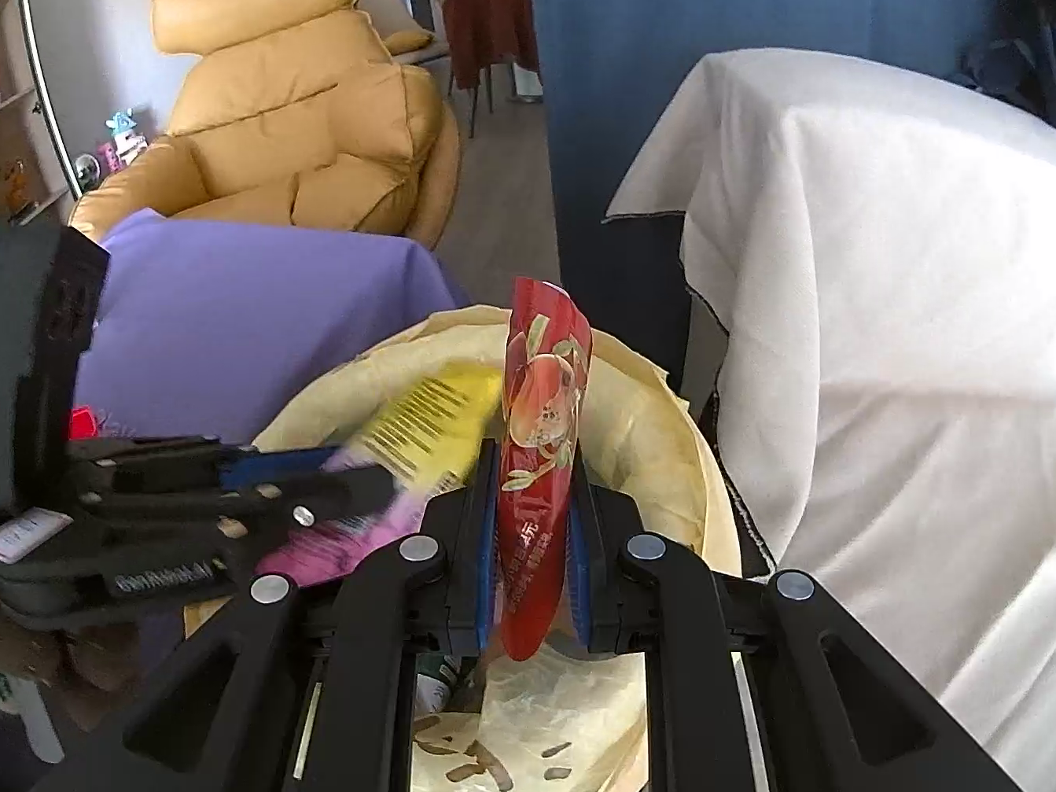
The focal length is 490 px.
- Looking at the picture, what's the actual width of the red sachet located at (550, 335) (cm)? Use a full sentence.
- The span of the red sachet located at (550, 335) from edge to edge is 1.4cm.
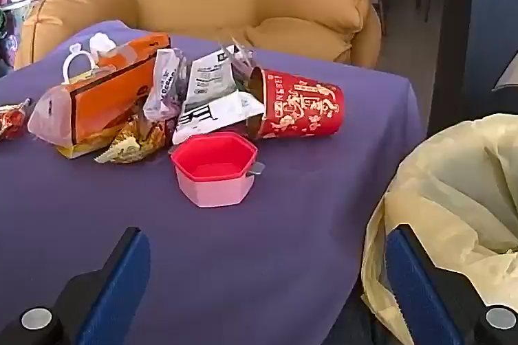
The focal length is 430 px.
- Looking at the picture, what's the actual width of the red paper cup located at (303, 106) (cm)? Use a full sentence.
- The span of the red paper cup located at (303, 106) from edge to edge is 5.6cm.
